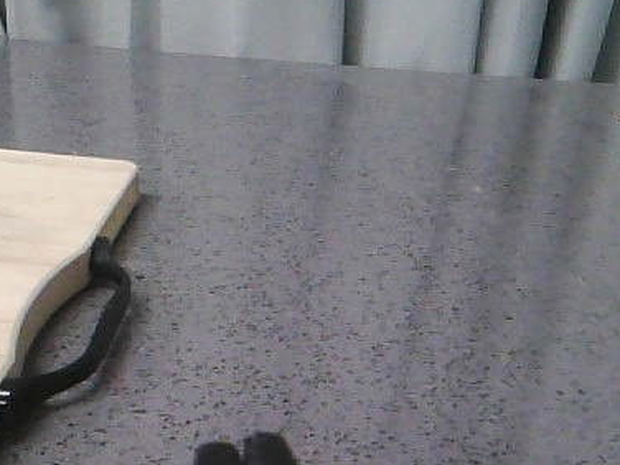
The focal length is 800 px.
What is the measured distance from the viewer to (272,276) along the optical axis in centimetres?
33.6

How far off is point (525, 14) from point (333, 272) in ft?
1.386

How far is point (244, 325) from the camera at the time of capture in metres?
0.298

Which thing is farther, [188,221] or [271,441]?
[188,221]

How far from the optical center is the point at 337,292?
0.330 metres

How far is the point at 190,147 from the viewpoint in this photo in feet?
1.576

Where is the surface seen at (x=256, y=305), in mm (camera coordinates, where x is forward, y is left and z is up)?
(313, 21, -29)

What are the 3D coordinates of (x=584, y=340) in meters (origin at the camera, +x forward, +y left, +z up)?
(0.312, -0.103, -0.041)

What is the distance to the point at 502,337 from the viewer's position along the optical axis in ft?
1.015

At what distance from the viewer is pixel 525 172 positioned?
19.06 inches

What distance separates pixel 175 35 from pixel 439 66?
0.757 feet

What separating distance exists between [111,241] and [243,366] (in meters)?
0.101

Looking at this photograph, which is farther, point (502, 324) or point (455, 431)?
point (502, 324)

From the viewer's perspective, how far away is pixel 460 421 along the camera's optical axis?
10.24 inches

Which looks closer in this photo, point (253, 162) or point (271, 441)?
point (271, 441)

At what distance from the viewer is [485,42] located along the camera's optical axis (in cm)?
69.9

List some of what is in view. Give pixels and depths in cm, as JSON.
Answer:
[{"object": "table", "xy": [454, 230], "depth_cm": 39.8}]

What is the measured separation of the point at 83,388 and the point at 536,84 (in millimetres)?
529
